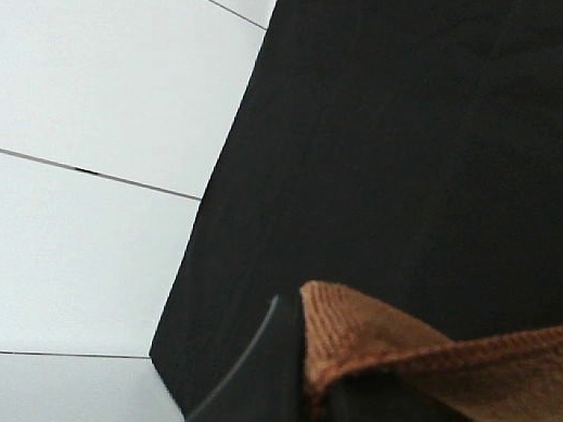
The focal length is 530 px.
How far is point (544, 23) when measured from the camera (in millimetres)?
625

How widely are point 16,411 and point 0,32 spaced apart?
59.4cm

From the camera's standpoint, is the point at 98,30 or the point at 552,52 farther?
the point at 98,30

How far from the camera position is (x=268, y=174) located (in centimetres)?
101.6

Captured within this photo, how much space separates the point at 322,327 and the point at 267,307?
86.3cm

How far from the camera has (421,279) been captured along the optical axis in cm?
70.4

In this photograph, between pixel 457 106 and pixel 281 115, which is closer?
pixel 457 106

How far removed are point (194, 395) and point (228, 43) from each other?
2.222ft

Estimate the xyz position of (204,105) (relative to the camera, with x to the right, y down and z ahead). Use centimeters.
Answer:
(-14.8, -20.3, 103.2)

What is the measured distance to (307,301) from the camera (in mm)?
112

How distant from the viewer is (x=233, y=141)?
113.1 centimetres

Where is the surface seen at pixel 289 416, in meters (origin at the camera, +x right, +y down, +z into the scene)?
(0.001, 0.027, 0.073)

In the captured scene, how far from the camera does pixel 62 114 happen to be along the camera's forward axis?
0.902 m

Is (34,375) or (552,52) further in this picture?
(34,375)

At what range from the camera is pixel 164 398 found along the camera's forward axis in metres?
1.053

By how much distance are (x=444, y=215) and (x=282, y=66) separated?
19.82 inches

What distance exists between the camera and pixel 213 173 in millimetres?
1137

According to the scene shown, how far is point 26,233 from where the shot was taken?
0.926 m

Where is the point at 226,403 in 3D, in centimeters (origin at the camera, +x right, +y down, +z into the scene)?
(-0.8, 2.7, 7.7)

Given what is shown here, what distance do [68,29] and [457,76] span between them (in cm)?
61.1

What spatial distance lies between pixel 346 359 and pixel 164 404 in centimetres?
103.7
